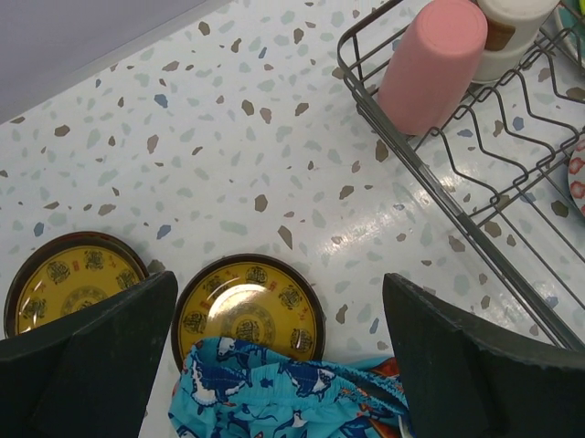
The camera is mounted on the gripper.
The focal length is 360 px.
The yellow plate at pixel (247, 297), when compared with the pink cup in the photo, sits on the left.
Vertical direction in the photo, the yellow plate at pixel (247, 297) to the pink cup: up.
